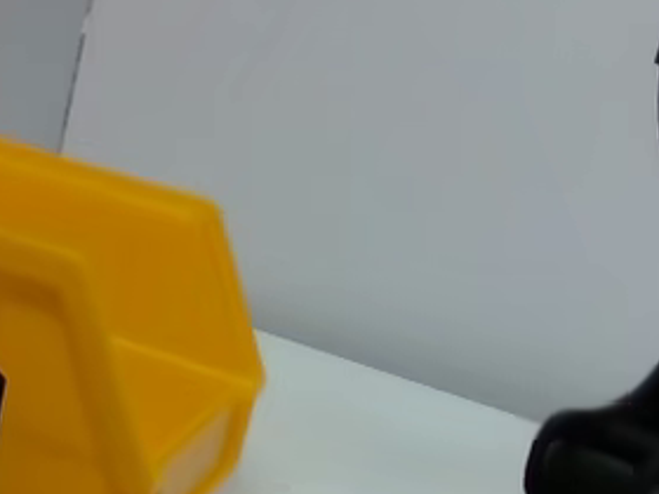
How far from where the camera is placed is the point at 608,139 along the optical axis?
0.817 m

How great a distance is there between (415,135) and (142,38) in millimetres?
170

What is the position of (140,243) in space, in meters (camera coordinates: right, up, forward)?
(-0.070, 0.002, 0.527)

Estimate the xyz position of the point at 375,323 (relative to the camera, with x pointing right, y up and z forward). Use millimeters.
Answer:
(27, -45, 853)

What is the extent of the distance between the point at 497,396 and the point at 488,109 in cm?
16.5

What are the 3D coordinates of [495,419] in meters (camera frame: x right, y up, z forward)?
(0.089, -0.093, 0.782)

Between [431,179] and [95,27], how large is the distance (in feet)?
0.717

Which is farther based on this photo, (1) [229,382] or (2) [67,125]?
(2) [67,125]

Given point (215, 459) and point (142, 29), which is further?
point (142, 29)

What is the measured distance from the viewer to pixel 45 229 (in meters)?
0.533

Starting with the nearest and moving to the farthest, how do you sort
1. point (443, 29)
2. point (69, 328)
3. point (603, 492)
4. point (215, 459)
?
point (603, 492) → point (69, 328) → point (215, 459) → point (443, 29)

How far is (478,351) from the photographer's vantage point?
33.28 inches

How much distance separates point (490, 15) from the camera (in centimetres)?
81.8

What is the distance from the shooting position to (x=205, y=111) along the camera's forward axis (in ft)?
2.800

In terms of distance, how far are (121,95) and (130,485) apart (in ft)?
1.582

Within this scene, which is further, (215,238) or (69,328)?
(215,238)

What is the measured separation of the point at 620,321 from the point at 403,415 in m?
0.154

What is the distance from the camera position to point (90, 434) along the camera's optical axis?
0.411 metres

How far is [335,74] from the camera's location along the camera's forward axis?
2.745 ft

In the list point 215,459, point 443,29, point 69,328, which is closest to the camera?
point 69,328

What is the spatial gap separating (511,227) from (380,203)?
7.5 cm

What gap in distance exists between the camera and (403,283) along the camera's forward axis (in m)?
0.847

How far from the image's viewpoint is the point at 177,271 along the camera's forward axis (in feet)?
1.729
